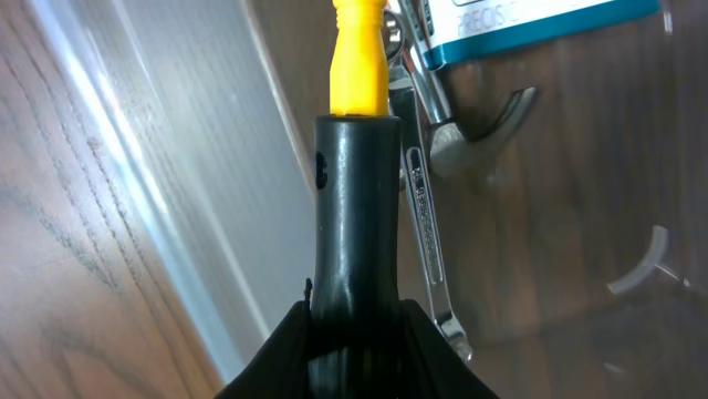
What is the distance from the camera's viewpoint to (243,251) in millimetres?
177

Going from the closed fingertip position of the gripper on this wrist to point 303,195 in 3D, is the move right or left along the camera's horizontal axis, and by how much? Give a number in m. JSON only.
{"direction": "left", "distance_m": 0.022}

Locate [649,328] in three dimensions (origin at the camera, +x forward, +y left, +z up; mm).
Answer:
(184, -155, -68)

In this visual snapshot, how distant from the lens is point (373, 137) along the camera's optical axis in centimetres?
7.3

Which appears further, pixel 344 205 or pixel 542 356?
pixel 542 356

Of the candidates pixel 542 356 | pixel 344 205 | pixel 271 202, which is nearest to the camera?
pixel 344 205

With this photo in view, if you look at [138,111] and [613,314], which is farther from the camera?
[613,314]

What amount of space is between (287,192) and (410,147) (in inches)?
2.38

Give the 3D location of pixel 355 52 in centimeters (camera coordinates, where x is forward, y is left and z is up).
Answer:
(7.7, -0.1, 3.1)

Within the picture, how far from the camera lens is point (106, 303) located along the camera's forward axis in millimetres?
187

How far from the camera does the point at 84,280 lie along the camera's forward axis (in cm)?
18.4

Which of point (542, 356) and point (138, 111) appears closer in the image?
point (138, 111)

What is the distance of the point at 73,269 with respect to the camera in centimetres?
18.3

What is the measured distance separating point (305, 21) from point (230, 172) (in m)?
0.074

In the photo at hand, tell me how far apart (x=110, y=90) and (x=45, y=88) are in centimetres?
2.9

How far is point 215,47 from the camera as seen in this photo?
15.1 centimetres

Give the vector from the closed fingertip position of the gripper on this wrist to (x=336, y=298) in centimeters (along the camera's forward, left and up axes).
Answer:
(-2.1, 0.3, 1.4)

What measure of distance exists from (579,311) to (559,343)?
0.79 inches

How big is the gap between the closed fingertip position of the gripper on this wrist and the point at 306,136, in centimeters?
9.3

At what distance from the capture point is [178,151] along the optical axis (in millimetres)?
164

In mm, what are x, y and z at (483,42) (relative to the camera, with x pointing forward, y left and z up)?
(144, -54, 62)

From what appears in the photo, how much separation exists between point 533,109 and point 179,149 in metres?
0.159

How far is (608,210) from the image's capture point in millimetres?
167

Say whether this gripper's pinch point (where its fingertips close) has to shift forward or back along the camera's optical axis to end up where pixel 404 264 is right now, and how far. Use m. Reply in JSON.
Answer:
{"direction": "forward", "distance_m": 0.077}

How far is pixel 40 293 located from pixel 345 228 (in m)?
0.203

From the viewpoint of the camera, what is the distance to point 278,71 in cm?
15.3

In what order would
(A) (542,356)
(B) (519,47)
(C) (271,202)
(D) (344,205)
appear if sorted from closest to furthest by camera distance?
(D) (344,205)
(B) (519,47)
(C) (271,202)
(A) (542,356)
